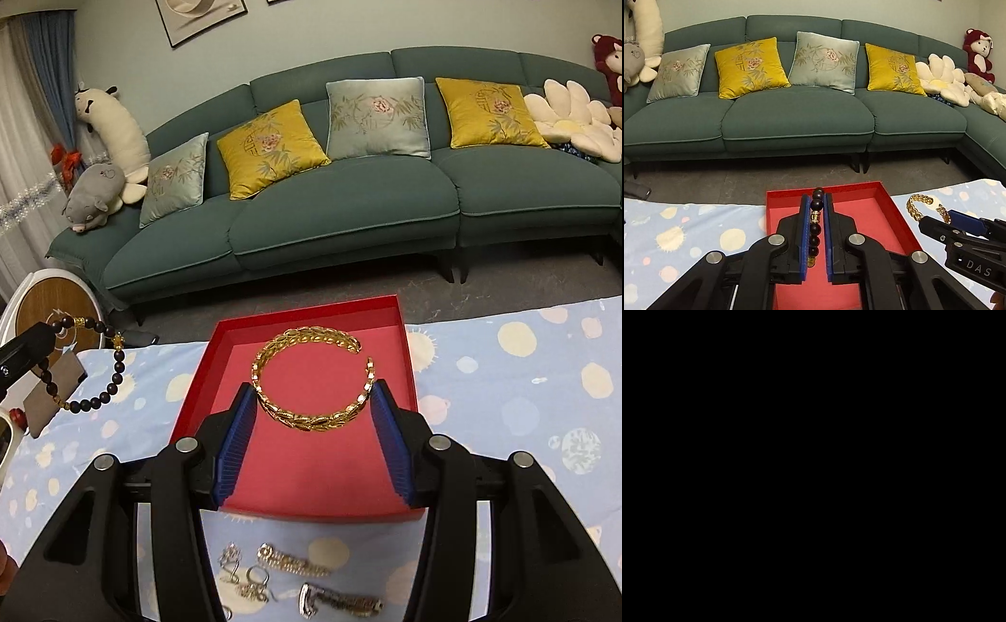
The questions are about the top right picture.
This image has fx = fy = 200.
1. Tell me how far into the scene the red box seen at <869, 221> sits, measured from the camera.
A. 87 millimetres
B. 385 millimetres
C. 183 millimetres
B.
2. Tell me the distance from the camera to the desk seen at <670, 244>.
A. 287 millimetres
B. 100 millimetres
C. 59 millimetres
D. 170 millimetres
A.
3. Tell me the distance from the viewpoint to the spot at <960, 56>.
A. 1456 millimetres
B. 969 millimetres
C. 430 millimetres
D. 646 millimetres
A.
